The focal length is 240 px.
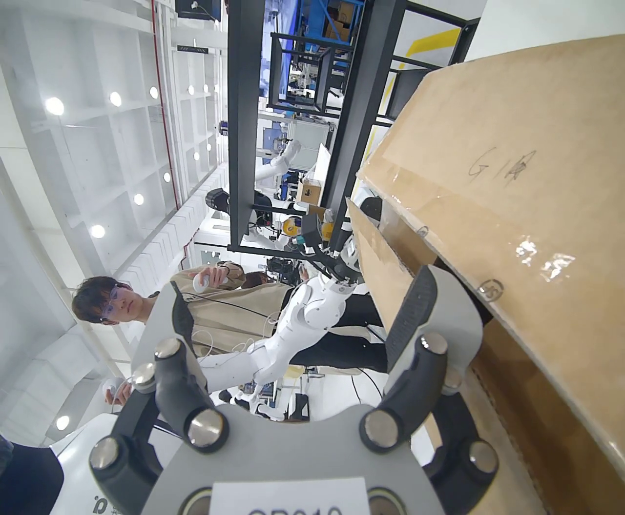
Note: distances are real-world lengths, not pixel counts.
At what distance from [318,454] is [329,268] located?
1.302 feet

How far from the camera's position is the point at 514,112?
0.373ft

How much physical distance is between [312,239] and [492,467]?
14.28 inches

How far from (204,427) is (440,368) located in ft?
0.216

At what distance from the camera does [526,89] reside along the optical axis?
0.361 feet

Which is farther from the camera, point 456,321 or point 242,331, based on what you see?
point 242,331

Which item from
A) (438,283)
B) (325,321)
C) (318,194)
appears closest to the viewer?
(438,283)

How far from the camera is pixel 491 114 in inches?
4.97

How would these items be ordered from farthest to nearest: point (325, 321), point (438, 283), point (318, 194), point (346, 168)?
point (318, 194) → point (346, 168) → point (325, 321) → point (438, 283)

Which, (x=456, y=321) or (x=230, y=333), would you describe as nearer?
(x=456, y=321)

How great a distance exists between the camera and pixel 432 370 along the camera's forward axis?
0.067 metres

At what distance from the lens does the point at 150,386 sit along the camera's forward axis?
76 mm

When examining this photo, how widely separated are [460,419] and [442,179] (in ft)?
0.426

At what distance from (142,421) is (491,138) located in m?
0.198

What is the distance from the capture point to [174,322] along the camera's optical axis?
0.094 m

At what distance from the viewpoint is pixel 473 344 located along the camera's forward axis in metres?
0.077

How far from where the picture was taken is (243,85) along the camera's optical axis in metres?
0.586

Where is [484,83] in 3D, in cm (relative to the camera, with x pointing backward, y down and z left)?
(-13.9, -11.8, -11.9)

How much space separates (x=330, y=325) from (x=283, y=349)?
145 millimetres

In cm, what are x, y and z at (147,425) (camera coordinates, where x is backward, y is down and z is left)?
(-7.4, 5.0, 4.7)

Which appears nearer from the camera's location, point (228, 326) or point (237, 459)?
point (237, 459)

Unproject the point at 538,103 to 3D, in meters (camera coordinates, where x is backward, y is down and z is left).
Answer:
(-0.103, -0.080, -0.117)

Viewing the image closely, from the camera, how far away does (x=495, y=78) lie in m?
0.131
